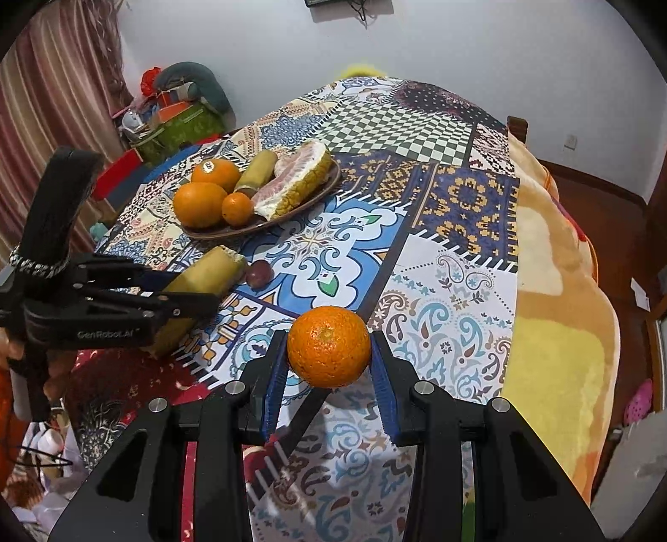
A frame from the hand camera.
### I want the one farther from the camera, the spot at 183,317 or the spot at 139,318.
the spot at 183,317

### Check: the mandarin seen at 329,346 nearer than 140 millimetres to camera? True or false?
true

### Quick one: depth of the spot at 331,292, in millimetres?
177 millimetres

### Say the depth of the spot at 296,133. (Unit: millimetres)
420 millimetres

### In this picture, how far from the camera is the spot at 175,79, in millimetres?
1090 millimetres

